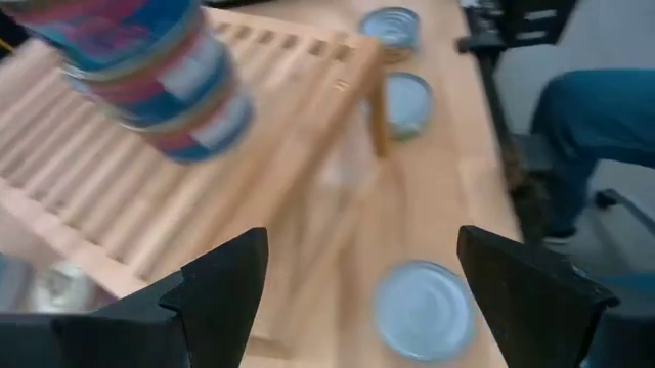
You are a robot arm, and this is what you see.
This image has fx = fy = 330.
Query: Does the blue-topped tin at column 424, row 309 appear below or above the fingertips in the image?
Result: Below.
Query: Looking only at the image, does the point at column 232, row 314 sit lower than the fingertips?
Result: Yes.
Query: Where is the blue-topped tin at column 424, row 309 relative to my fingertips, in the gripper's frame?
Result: Right 0.071 m; down 0.143 m; forward 0.138 m.
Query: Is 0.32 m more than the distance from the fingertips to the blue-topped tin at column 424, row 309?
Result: Yes.
